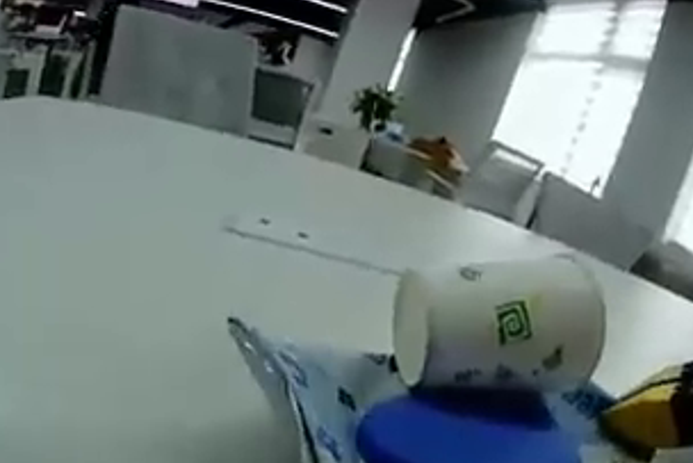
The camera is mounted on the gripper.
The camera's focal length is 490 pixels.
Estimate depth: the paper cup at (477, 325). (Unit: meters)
0.193 meters
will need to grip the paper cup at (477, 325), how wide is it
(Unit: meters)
0.055 meters
